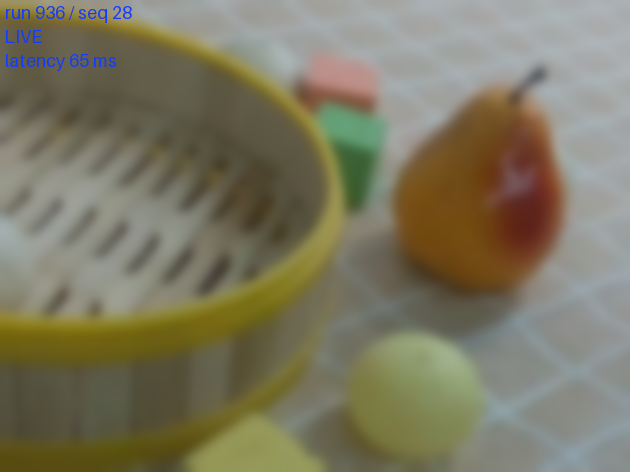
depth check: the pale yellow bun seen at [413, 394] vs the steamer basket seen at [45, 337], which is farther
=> The pale yellow bun.
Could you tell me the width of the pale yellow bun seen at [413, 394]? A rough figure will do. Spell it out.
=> Six centimetres.
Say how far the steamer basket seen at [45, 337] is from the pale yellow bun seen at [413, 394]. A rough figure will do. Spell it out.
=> Fourteen centimetres.
